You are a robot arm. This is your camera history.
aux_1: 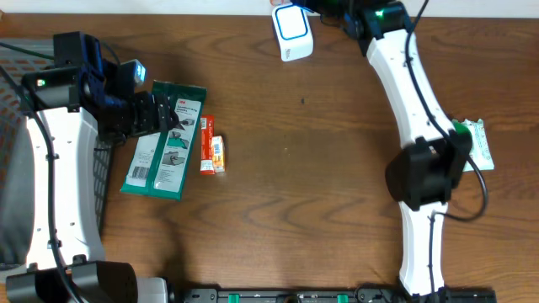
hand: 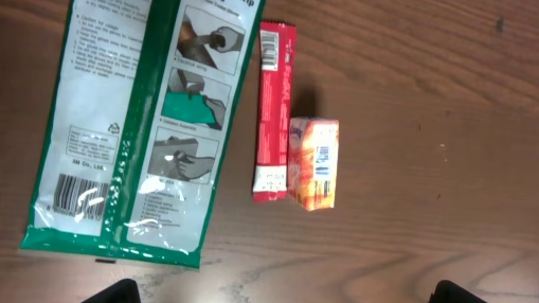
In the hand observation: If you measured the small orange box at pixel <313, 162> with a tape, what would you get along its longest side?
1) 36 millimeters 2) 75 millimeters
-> 2)
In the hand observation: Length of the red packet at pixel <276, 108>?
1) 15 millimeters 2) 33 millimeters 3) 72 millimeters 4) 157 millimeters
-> 4)
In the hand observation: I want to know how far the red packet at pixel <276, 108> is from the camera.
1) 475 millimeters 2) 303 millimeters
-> 2)
